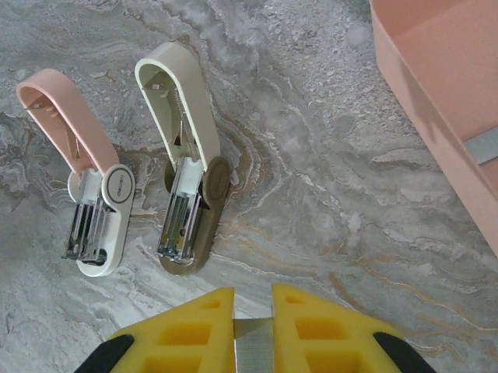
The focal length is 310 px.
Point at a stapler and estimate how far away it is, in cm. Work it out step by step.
Location: (101, 183)
Endpoints: (57, 72), (113, 269)
Size in pixels = √((113 - 57)² + (269 - 72)²) = 205 px
Physical size ≈ 10.9 cm
Depth = focal length × physical size / size in pixels = 310 × 10.9 / 205 = 16.5 cm
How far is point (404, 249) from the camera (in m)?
0.14
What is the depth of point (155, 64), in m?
0.11
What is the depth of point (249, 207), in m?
0.17
